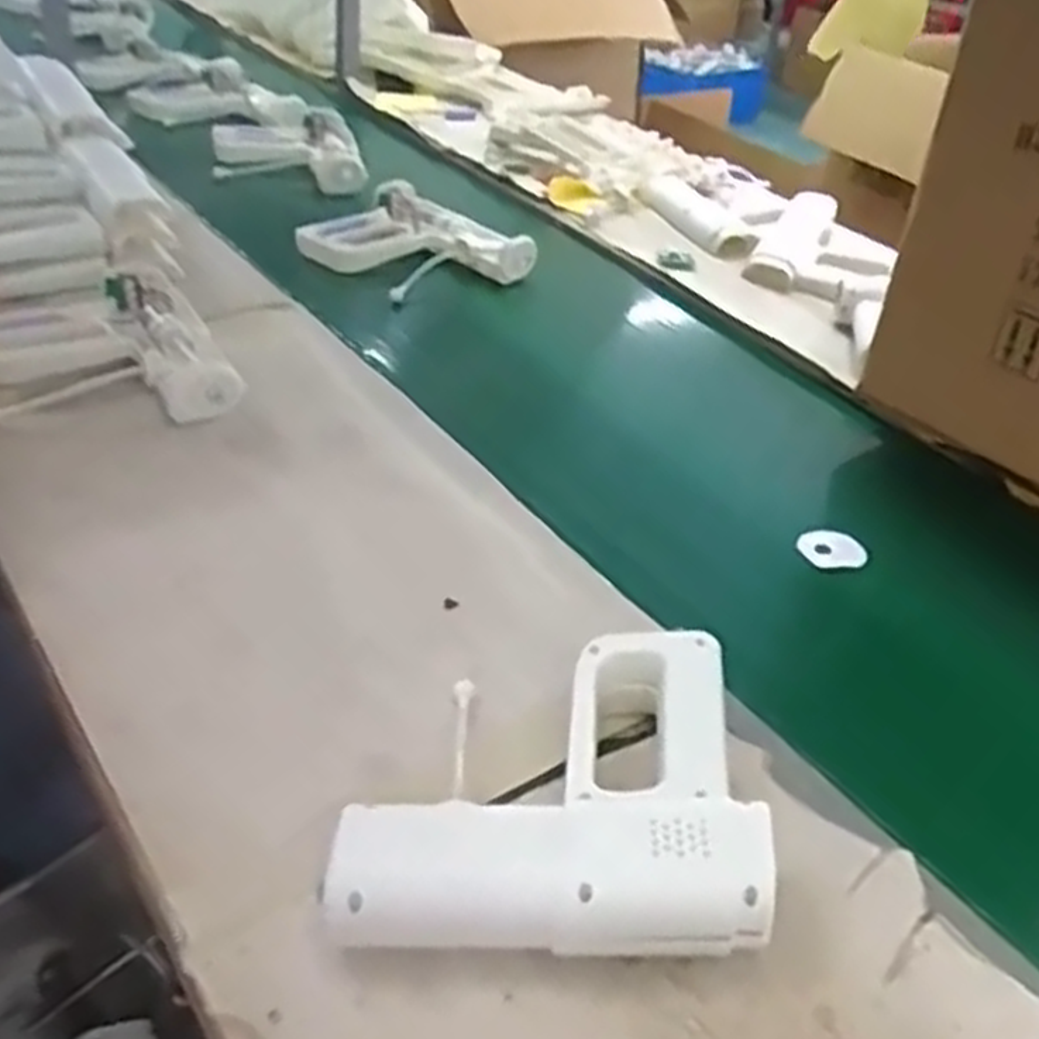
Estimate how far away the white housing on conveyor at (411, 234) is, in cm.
128.9
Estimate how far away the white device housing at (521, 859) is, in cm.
57.2
